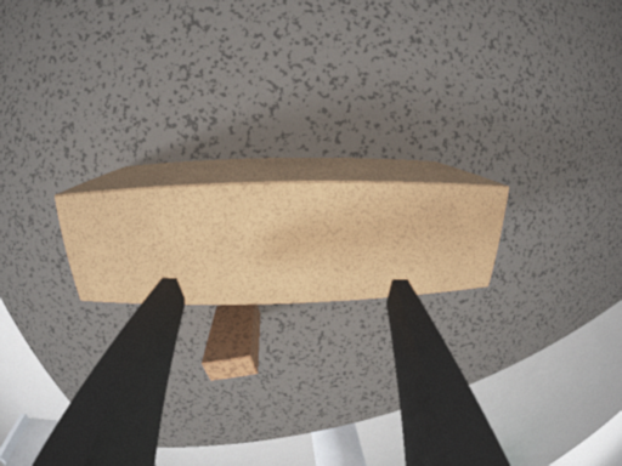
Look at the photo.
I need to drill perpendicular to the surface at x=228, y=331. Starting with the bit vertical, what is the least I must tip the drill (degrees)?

90

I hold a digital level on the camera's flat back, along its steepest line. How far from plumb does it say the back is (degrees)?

69

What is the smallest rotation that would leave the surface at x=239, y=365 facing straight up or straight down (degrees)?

1

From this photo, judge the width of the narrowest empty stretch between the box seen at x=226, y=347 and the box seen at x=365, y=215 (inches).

1.7

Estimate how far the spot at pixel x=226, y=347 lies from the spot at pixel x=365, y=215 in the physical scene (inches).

4.4

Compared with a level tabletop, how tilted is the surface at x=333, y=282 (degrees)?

0

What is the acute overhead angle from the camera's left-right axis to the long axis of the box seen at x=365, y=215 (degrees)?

1

